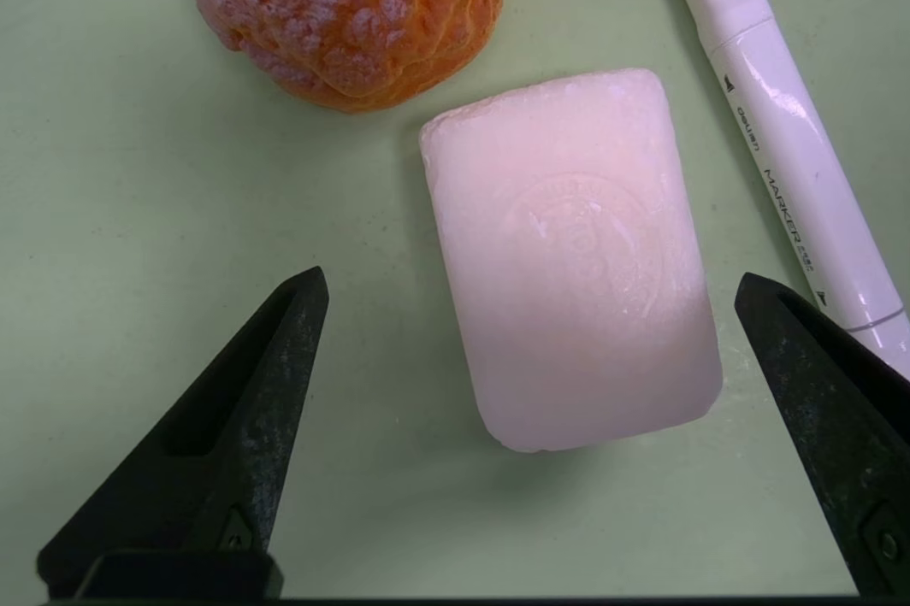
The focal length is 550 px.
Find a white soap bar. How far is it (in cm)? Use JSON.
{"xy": [551, 158], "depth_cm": 12.6}
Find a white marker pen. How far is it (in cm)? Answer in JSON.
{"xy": [764, 88], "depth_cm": 13.5}
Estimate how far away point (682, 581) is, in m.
0.157
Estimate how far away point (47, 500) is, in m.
0.163
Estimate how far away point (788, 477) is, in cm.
15.4
